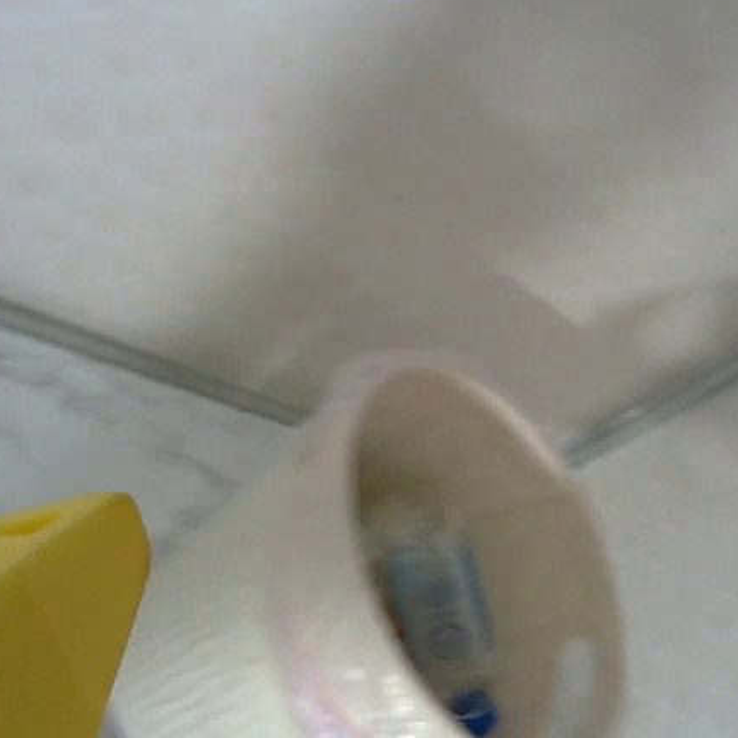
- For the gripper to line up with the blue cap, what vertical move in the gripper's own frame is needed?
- Looks like 380 millimetres down.
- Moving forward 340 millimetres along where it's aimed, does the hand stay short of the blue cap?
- no
